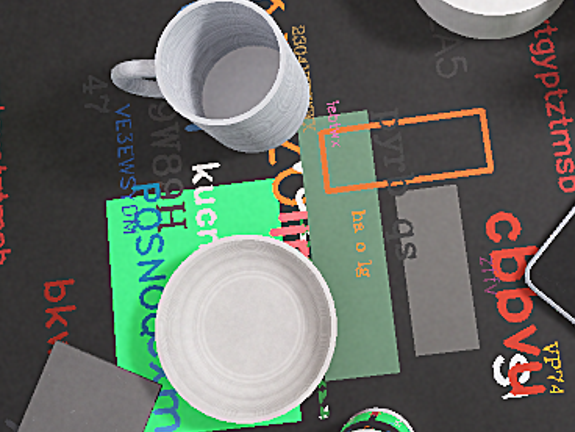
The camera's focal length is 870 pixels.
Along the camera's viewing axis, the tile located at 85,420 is 538 mm out.
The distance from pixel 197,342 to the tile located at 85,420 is 82 mm.
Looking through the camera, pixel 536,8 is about 476 mm away.
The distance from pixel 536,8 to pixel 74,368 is 346 mm.
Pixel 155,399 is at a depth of 532 mm.
